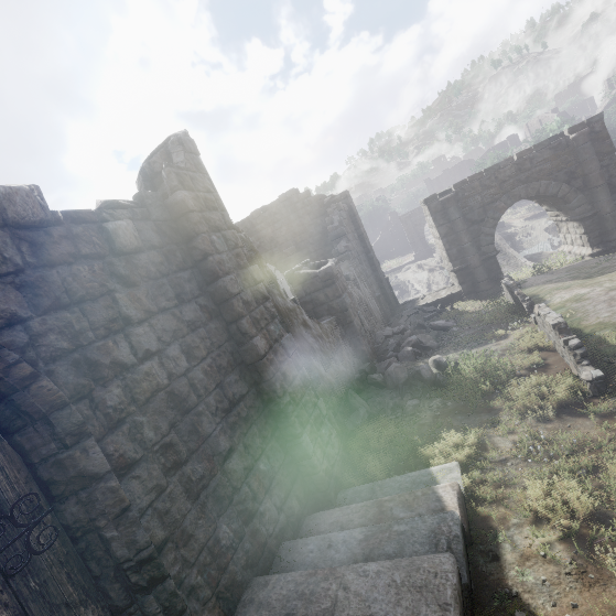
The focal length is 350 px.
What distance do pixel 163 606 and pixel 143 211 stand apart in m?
4.53

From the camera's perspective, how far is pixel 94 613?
2925 millimetres

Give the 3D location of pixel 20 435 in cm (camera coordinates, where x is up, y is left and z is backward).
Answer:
(-107, 242, -286)

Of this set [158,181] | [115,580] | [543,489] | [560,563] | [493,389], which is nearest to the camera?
[115,580]

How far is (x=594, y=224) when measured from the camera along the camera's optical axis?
1635cm

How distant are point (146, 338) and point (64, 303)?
962 mm

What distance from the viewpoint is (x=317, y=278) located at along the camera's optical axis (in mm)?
10764

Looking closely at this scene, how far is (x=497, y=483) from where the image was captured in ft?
16.5

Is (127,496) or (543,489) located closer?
(127,496)

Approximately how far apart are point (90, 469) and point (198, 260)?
3240 mm

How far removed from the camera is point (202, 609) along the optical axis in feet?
11.4

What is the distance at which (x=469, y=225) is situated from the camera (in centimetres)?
1727

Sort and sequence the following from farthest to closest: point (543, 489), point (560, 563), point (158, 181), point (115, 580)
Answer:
point (158, 181) → point (543, 489) → point (560, 563) → point (115, 580)

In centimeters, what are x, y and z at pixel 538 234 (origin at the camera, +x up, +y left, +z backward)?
(810, -2523, -3986)

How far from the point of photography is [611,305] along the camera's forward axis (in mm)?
8687

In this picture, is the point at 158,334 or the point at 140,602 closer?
the point at 140,602

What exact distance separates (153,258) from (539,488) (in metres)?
5.74

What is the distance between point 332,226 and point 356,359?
28.6ft

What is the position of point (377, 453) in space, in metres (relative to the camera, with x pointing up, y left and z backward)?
(-2.87, -1.36, -6.98)

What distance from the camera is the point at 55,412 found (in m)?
2.94

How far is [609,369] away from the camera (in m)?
6.37

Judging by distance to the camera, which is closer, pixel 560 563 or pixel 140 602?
pixel 140 602

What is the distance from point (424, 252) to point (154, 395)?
4732 cm
